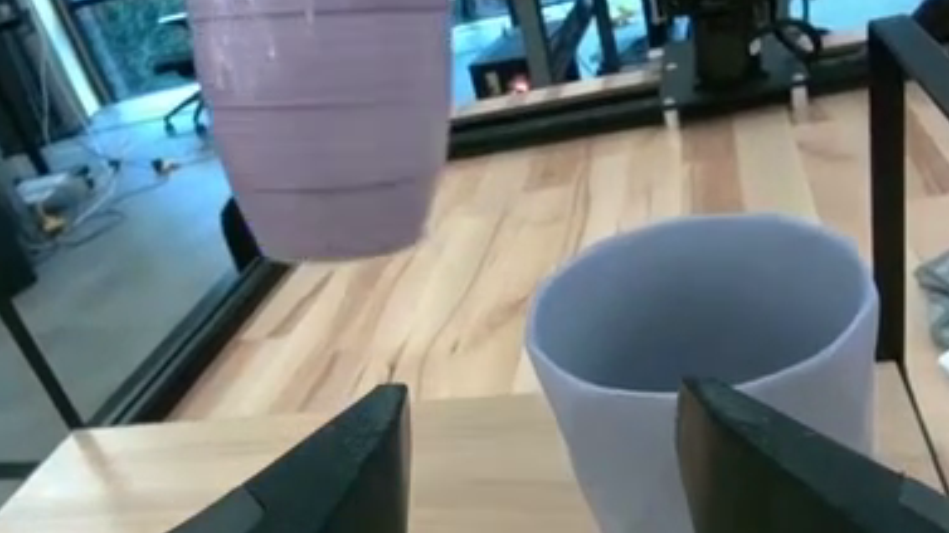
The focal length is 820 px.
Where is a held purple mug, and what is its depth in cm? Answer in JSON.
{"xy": [320, 79], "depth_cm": 23.9}
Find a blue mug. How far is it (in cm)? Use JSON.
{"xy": [628, 473], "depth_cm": 20.1}
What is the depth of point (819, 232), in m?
0.224
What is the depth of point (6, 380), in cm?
269.5
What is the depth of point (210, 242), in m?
3.389
